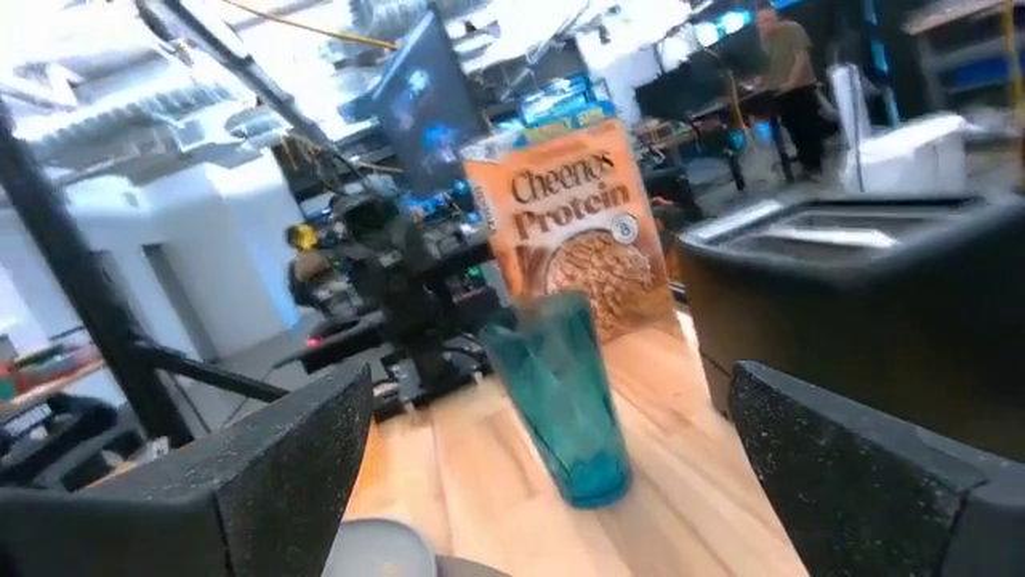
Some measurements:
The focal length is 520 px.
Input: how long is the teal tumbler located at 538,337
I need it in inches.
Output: Maybe 6.6 inches.
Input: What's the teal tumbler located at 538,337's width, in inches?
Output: Approximately 2.8 inches.
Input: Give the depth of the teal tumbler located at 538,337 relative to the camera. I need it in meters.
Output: The teal tumbler located at 538,337 sits about 0.375 meters away.
